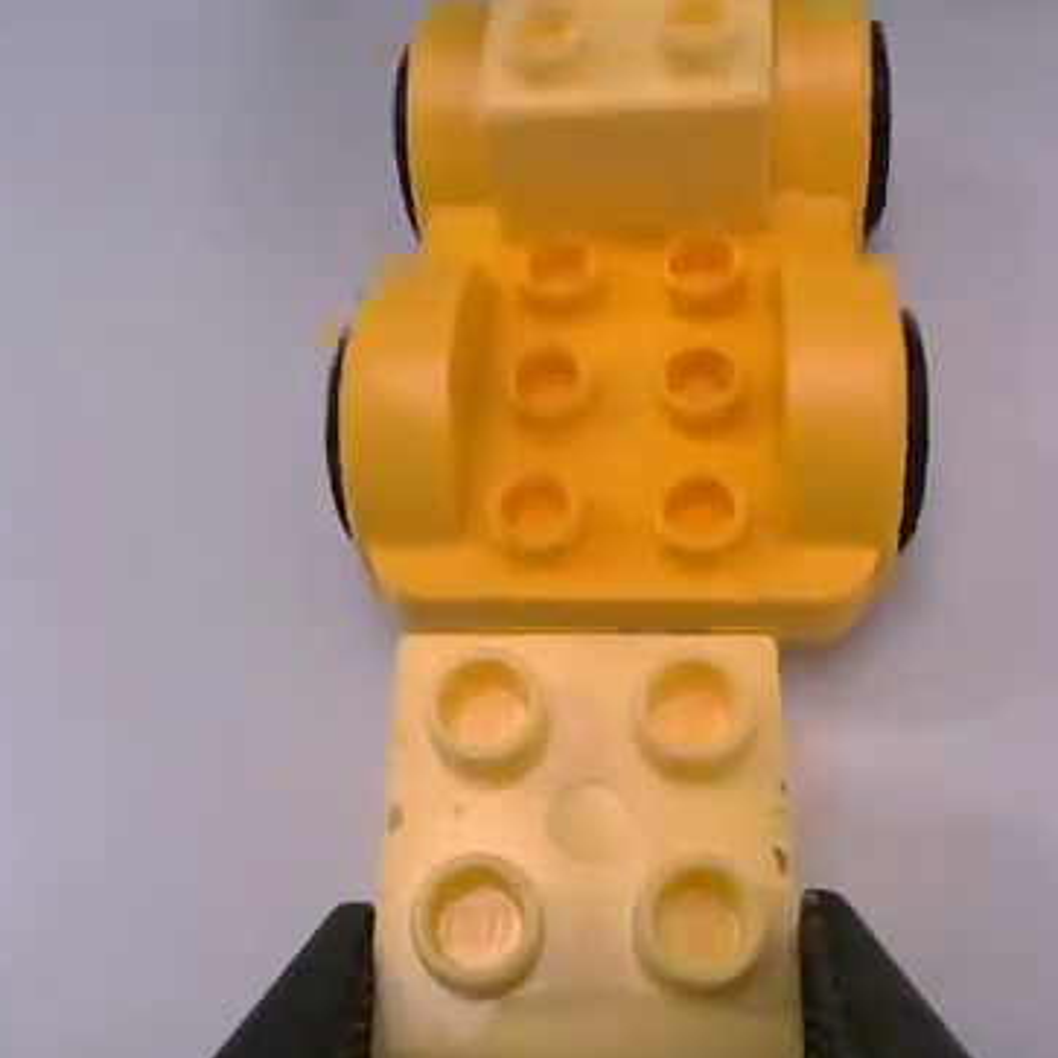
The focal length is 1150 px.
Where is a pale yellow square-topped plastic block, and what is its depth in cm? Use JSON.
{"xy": [625, 59], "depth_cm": 12.4}
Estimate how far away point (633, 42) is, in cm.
12.5
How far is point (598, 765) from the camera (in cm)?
9.5
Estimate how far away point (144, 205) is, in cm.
18.3
